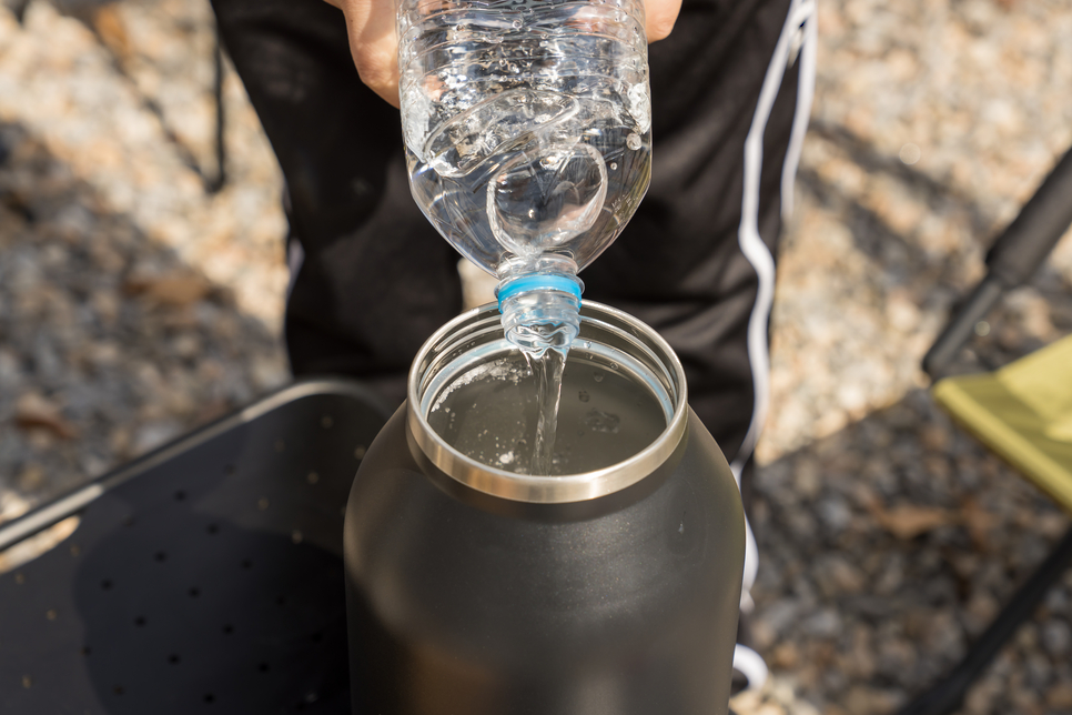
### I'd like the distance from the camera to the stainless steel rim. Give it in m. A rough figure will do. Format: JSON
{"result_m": 0.41}

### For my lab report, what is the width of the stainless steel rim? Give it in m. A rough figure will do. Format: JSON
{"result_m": 0.09}

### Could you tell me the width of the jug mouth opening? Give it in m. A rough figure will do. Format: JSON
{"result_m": 0.10}

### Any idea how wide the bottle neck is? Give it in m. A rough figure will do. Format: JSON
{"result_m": 0.03}

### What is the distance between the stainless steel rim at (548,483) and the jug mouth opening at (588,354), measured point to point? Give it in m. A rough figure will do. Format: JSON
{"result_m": 0.10}

